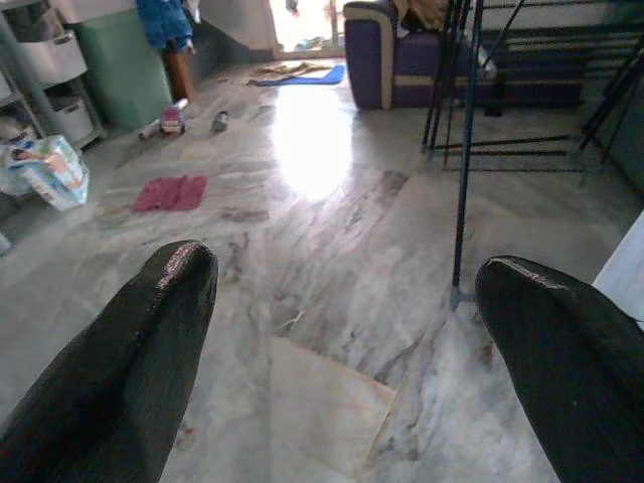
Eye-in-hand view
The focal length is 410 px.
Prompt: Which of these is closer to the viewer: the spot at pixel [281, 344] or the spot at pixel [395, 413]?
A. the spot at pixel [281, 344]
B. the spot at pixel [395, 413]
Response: B. the spot at pixel [395, 413]

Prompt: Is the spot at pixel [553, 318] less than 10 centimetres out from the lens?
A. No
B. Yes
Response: B. Yes

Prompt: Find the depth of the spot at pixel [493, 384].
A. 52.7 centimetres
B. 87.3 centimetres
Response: B. 87.3 centimetres

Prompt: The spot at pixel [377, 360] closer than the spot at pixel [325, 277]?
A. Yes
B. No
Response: A. Yes

